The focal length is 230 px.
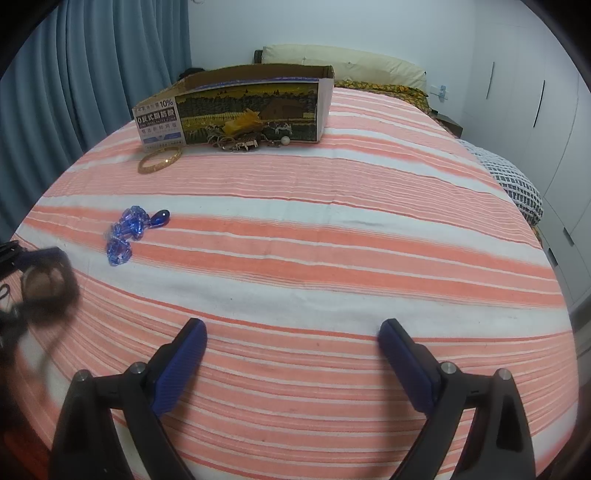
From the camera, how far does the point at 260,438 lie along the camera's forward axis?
7.9 centimetres

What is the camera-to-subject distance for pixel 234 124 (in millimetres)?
251

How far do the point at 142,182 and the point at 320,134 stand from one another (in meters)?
0.230

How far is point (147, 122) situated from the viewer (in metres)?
0.243

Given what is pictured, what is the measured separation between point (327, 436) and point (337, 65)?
2447mm

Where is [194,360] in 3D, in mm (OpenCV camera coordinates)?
(-45, 49, 92)

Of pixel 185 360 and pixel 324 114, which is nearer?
pixel 185 360

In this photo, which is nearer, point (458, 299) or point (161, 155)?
point (458, 299)

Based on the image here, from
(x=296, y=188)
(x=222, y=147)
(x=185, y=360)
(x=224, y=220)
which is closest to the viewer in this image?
(x=185, y=360)

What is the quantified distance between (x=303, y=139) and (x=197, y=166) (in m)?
0.135

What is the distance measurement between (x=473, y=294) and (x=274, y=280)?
14.3 cm

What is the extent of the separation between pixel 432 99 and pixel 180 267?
2893mm

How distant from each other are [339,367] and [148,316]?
0.379 ft

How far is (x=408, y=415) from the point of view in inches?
3.21

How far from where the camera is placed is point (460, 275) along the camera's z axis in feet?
0.440

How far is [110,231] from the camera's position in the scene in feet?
0.525

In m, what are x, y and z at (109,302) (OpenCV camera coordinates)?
(-0.130, 0.033, 0.121)

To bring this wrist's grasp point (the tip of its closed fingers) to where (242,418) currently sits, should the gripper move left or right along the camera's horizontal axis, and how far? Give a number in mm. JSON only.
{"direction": "left", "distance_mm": 24}

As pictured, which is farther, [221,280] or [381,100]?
[381,100]

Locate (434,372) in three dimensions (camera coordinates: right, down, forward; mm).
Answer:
(53, 43, 63)

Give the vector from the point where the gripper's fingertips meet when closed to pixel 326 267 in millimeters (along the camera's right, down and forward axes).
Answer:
(21, -29, 12)

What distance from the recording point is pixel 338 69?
5.228 feet

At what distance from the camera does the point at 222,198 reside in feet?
0.623

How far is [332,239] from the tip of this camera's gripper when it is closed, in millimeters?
62

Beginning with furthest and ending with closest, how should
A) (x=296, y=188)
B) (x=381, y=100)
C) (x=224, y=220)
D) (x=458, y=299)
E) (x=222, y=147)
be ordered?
1. (x=381, y=100)
2. (x=222, y=147)
3. (x=296, y=188)
4. (x=224, y=220)
5. (x=458, y=299)

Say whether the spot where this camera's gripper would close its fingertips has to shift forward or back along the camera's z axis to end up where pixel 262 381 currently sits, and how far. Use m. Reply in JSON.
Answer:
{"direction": "back", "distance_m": 0.031}

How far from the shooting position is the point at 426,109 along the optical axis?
5.025ft
